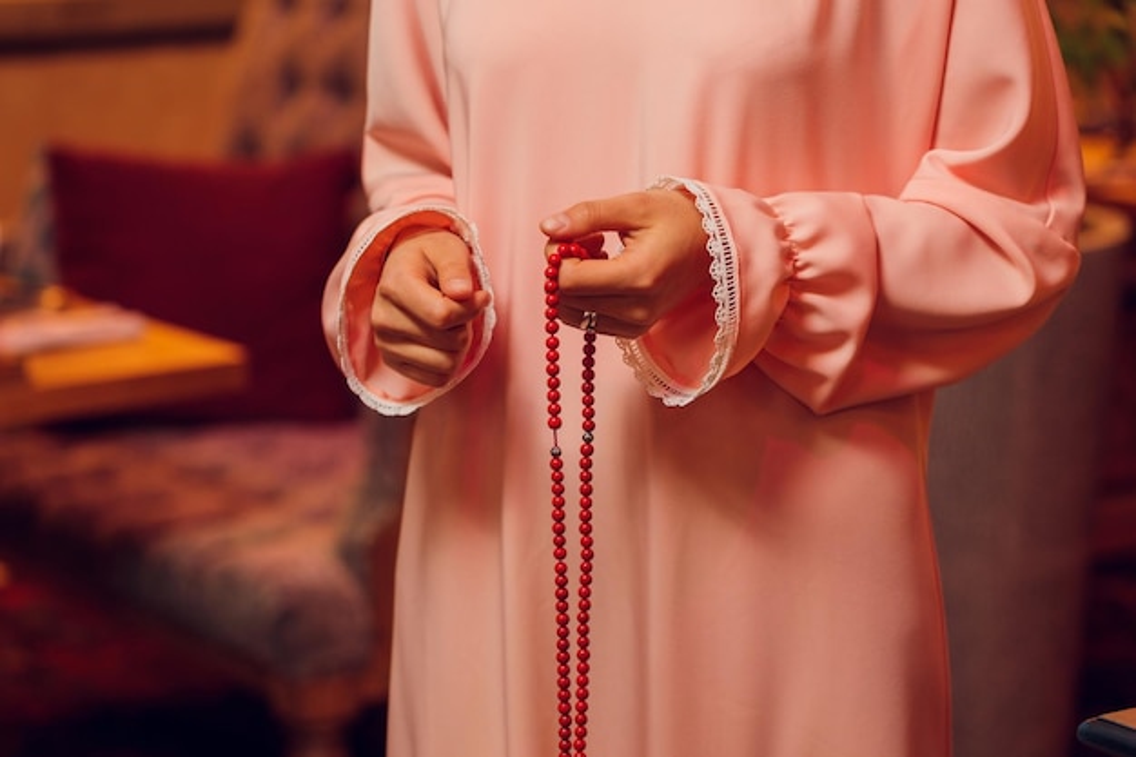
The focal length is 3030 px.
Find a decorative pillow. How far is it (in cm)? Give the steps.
Position in the image: (215, 262)
Endpoints: (51, 149), (356, 403)
Size in the image = sqrt((356 - 51)^2 + (403 - 149)^2) = 397 px
Physical size: about 52.0 cm
Distance = focal length * physical size / size in the image = 3030 * 52.0 / 397 = 396.9 cm
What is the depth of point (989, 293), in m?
1.874
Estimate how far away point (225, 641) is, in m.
3.307
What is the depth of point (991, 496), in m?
2.886
